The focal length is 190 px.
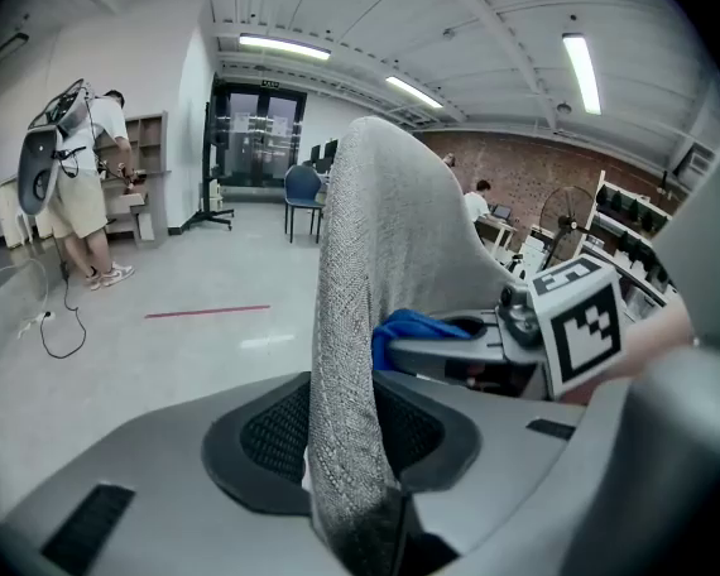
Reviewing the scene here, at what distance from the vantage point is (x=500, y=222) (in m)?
2.61

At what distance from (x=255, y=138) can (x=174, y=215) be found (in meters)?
3.12

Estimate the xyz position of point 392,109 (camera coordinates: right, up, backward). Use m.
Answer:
(0.900, 4.304, -3.532)

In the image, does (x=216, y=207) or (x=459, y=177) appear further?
(x=459, y=177)

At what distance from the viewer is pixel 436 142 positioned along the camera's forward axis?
3978 millimetres

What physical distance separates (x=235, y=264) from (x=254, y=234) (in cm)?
83.2

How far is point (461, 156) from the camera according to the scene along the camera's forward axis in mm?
3555

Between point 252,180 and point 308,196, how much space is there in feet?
9.21

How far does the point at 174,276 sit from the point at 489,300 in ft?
5.63

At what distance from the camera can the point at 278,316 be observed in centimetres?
100.2

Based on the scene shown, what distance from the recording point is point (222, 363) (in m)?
0.66

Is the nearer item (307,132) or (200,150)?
(200,150)

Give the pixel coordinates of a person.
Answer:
(77, 171)

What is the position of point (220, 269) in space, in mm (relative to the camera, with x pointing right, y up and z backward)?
(-1061, 133, -1222)

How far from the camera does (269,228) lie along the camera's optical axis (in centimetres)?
228.4

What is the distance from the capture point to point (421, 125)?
4155 mm

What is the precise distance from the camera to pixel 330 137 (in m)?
3.77

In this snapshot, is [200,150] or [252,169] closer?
[200,150]
